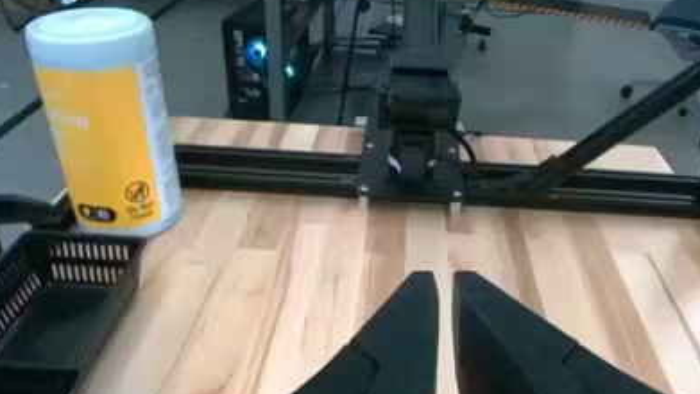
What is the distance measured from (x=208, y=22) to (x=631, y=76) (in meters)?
2.646

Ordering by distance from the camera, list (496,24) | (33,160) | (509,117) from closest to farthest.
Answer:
(33,160)
(509,117)
(496,24)

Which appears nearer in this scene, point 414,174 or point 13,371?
point 13,371

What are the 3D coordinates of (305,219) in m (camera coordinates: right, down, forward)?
(-0.048, 0.025, 0.656)

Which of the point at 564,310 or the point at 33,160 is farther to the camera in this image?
the point at 33,160

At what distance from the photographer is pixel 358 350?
0.073m

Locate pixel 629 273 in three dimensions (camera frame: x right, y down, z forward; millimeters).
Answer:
(288, 79, 575)

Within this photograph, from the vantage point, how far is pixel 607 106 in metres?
2.820

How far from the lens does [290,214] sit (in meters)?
0.667

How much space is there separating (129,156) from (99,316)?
175mm

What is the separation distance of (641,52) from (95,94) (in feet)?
12.295

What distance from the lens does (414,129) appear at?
0.659 metres

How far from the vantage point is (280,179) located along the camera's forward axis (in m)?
0.700

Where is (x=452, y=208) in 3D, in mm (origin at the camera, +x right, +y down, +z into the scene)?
(119, 14, 663)

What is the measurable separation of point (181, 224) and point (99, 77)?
18.7 centimetres

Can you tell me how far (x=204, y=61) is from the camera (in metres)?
3.256

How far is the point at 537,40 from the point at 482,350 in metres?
3.934

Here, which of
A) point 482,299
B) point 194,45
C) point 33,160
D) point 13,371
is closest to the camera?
point 482,299

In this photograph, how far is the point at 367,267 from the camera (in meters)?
0.585

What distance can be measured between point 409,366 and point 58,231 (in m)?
0.556

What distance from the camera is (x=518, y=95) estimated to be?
2.923 m

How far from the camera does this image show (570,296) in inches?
21.53

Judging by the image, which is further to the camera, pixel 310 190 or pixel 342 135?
pixel 342 135
